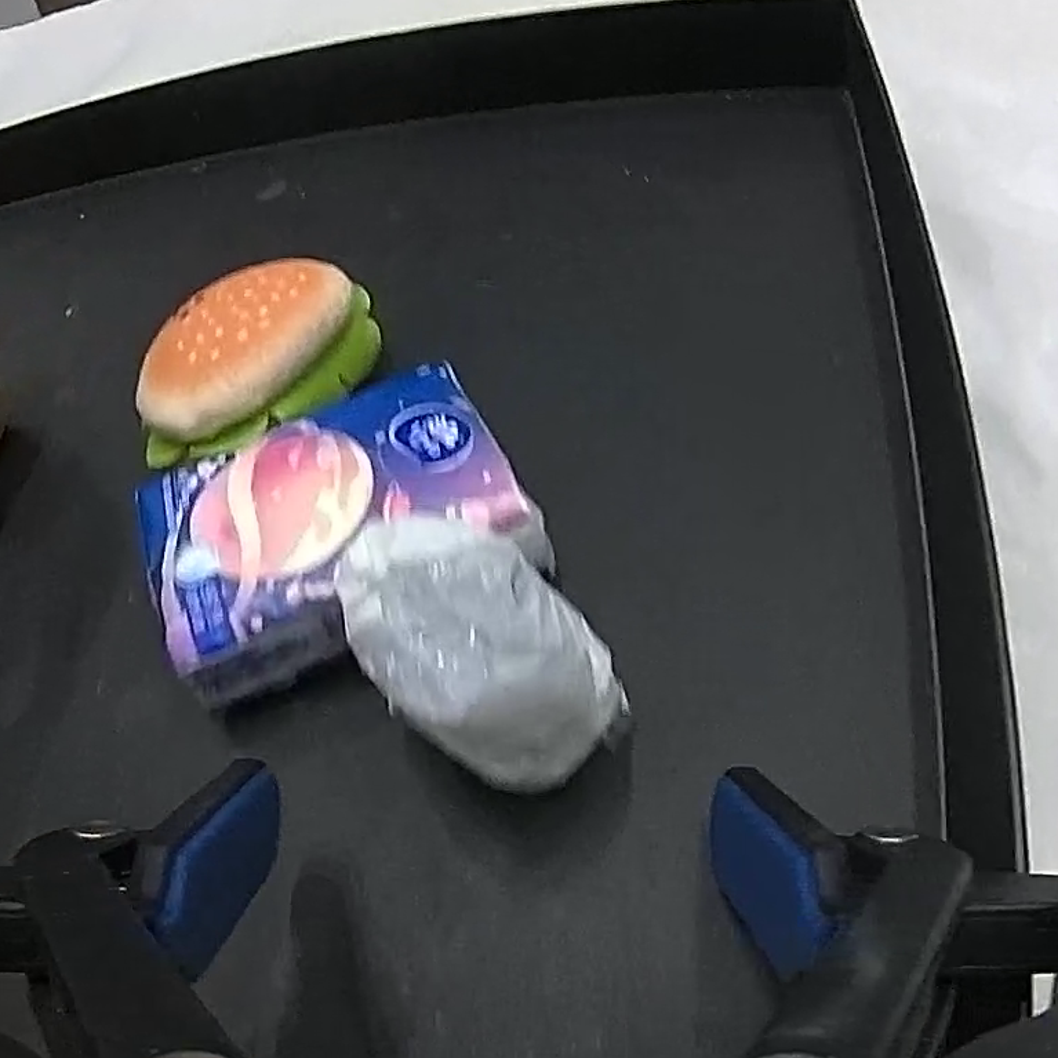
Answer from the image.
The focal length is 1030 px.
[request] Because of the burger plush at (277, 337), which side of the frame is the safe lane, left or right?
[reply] right
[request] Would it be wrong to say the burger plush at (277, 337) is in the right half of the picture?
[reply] yes
